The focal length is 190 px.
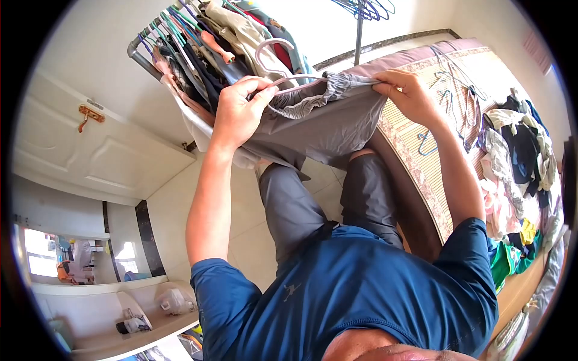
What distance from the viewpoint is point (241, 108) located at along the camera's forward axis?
0.242 metres

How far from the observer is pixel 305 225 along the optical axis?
586mm

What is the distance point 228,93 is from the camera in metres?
0.229

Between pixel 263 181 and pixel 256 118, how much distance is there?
393 millimetres

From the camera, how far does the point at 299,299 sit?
22.8 cm

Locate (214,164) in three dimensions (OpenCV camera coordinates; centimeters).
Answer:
(-11.9, -2.7, 26.0)

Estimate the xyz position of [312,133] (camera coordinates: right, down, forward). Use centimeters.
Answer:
(4.3, -11.2, 40.9)

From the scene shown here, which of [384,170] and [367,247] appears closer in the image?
[367,247]

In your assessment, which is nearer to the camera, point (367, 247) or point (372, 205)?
point (367, 247)

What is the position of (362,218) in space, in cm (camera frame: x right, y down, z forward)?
(21.7, 11.3, 55.0)

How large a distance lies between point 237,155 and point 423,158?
0.584 m

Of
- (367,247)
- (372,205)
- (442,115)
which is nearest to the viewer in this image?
(442,115)

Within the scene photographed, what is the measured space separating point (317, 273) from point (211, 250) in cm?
19.3

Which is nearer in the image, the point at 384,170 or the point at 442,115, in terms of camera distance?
the point at 442,115

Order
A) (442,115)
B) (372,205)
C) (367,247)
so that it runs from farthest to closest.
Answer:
(372,205)
(367,247)
(442,115)

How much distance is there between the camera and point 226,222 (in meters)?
0.326

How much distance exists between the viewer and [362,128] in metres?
0.410

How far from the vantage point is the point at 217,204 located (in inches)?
11.40

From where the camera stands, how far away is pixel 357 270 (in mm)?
263

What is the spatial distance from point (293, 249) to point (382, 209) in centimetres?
30.0

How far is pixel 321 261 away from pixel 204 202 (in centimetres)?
23.7

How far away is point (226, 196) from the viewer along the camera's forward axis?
314mm

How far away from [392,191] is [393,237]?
14.9 centimetres
